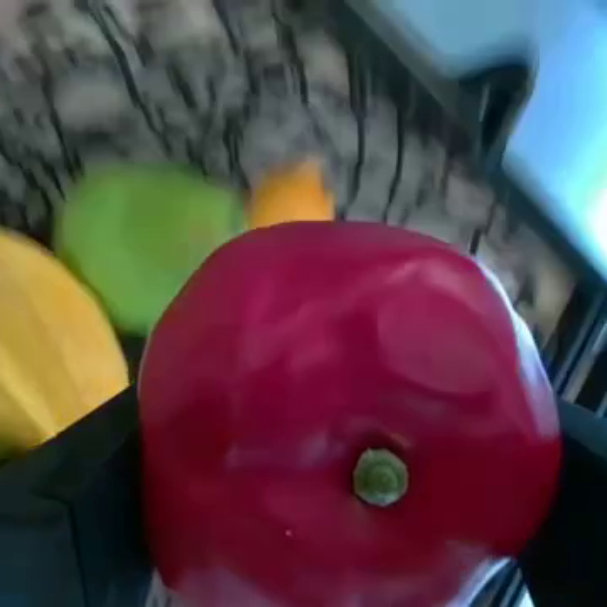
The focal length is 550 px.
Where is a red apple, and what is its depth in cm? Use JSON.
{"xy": [346, 413], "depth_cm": 6.6}
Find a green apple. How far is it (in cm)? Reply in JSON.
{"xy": [144, 245], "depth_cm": 20.7}
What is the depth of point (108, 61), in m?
0.265
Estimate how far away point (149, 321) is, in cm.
22.2
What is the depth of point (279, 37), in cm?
29.9
